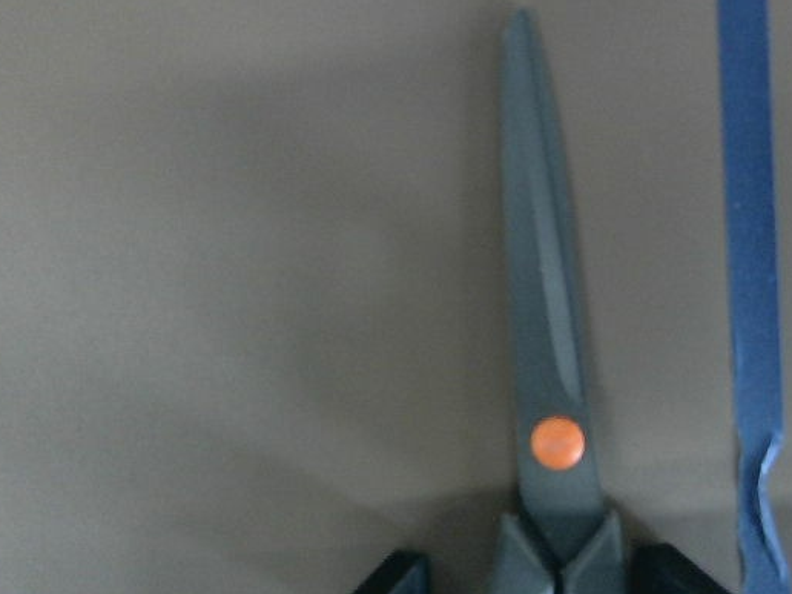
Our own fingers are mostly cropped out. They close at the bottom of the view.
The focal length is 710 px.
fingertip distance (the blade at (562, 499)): 33 millimeters
